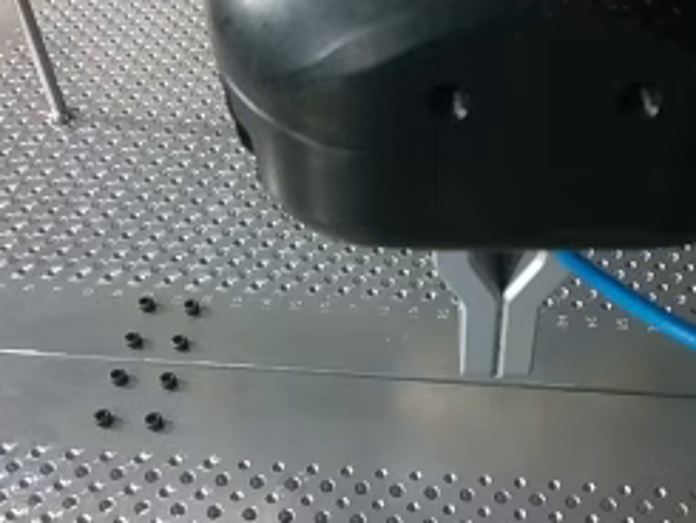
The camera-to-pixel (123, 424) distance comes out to 0.527 m.
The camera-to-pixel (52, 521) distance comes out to 0.486 m.
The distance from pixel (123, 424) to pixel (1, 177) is 0.262 m.
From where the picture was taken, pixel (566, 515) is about 0.466 m away.
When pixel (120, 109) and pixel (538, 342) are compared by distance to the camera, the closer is pixel (538, 342).
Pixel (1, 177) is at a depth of 0.690 m.
